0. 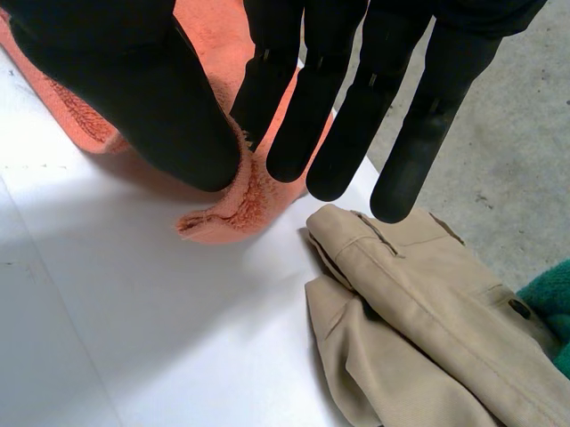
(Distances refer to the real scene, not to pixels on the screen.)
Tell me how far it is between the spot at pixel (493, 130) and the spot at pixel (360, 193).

0.244 m

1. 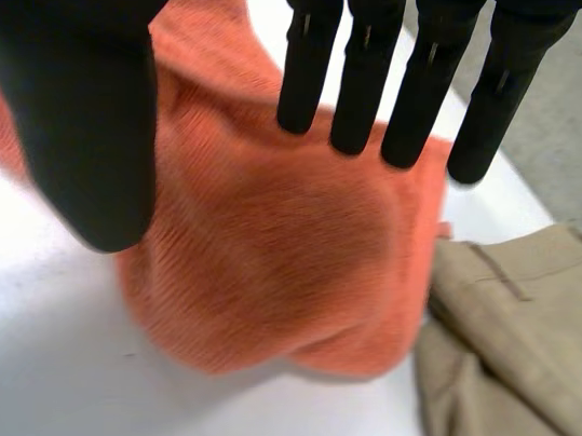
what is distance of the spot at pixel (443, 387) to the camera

0.209 m

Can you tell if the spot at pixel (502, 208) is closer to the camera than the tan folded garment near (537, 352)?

nope

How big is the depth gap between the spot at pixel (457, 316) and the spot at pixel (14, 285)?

0.080 m

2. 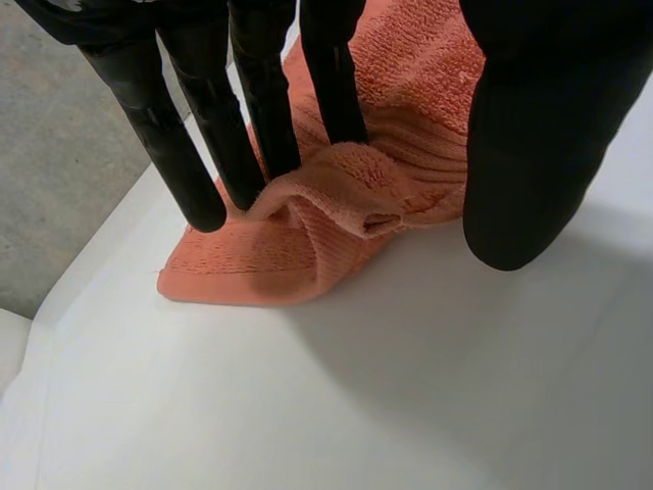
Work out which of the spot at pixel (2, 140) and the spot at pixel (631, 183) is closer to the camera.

the spot at pixel (631, 183)

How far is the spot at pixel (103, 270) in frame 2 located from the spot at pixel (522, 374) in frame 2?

0.379 m

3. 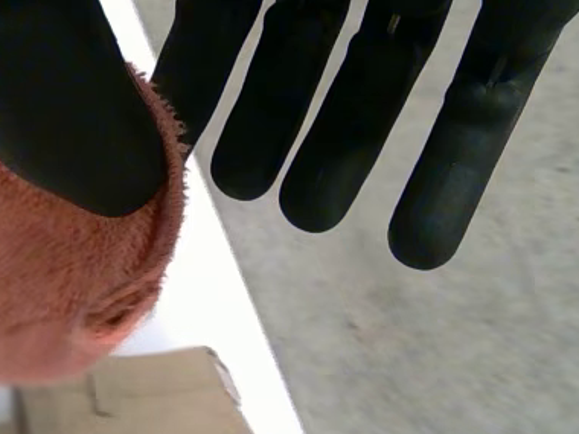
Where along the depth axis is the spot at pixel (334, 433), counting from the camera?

0.715 m

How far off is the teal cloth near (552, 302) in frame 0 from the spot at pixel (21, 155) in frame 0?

0.306 m

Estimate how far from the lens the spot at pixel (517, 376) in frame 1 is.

0.201 m

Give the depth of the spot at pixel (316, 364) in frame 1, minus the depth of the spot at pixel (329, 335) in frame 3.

-0.517 m

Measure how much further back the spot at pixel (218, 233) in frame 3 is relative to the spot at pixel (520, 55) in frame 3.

0.618 m

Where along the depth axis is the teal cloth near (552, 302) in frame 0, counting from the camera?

0.226 m

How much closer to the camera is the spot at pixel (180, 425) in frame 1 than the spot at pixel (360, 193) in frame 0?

0.292 m

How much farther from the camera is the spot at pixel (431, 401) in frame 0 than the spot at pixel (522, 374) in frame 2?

0.071 m

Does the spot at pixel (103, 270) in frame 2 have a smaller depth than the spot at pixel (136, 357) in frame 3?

yep

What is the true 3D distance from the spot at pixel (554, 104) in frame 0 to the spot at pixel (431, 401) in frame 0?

0.496 m

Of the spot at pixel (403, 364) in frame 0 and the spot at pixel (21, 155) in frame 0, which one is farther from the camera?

the spot at pixel (403, 364) in frame 0

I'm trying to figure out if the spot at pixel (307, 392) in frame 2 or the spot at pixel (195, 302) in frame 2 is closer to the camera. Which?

the spot at pixel (307, 392) in frame 2

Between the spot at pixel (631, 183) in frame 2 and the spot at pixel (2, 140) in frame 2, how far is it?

0.555 m

